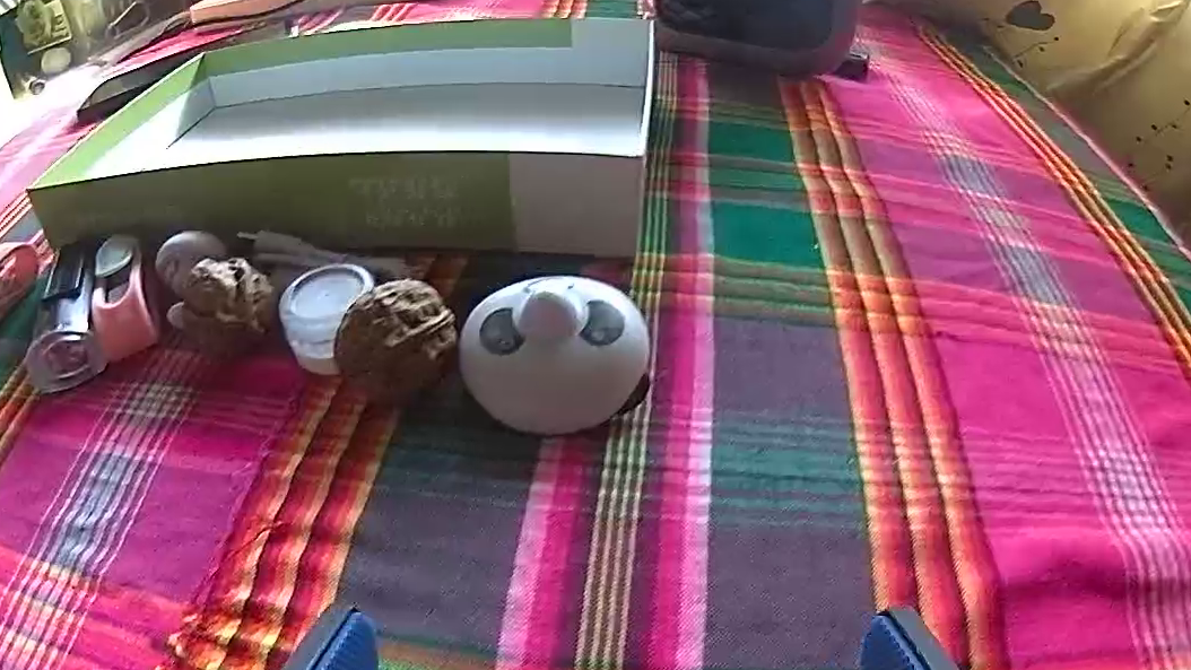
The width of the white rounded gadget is 45 mm.
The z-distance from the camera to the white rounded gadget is 156 mm.
